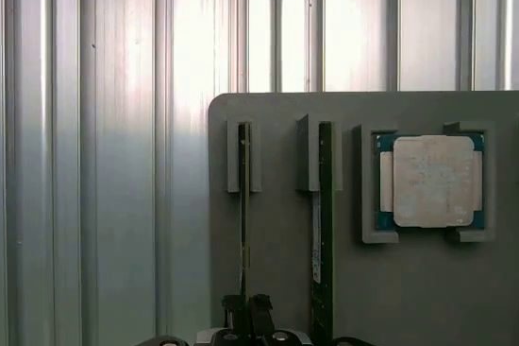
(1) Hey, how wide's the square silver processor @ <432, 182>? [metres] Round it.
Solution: 0.04 m
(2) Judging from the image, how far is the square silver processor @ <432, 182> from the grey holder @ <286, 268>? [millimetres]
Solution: 80 mm
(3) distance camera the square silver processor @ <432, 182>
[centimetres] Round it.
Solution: 17 cm
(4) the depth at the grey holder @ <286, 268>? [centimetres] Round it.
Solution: 19 cm
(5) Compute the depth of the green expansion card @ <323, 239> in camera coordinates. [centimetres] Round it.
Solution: 17 cm
